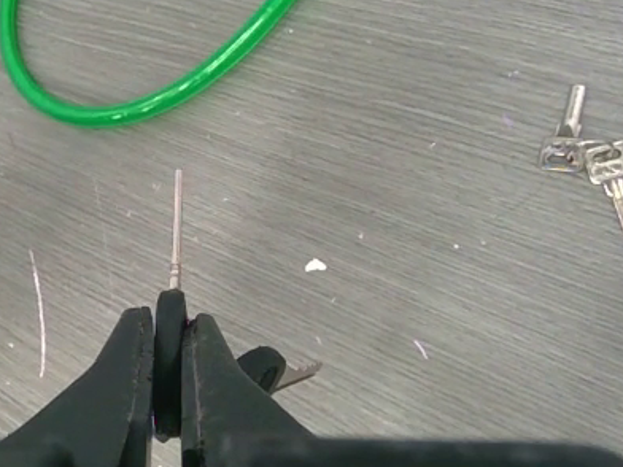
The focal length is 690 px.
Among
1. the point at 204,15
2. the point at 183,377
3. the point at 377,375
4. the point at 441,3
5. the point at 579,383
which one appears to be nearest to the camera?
the point at 183,377

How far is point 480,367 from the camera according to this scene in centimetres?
32.7

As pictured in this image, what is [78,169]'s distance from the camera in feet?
1.34

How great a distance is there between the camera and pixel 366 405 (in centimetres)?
33.7

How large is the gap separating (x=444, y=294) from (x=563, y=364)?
57 mm

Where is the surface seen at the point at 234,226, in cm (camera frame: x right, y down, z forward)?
(-4.3, -0.4, 37.2)

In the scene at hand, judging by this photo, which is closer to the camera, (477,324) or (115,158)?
(477,324)

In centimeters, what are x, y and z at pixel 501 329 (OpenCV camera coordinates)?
(8.2, 4.3, 32.7)

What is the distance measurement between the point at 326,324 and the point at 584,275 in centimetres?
11.5

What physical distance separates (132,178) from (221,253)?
75mm

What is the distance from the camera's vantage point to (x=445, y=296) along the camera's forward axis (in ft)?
1.10

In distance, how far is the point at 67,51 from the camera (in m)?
0.43

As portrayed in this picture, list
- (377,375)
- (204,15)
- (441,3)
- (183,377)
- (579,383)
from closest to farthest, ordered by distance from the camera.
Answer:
(183,377) < (579,383) < (377,375) < (441,3) < (204,15)

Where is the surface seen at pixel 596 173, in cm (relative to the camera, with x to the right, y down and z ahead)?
(12.1, -2.6, 32.7)

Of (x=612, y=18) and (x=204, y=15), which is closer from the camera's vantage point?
(x=612, y=18)

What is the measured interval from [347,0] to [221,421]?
329mm

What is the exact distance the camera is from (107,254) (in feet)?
1.28

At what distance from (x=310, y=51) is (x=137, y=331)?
28.2cm

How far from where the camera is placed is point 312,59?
1.234ft

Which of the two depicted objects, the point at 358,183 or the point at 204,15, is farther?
the point at 204,15

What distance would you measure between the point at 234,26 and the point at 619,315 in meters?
0.24

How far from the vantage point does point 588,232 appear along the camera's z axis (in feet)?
1.07

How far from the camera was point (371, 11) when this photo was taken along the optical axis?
0.37 metres
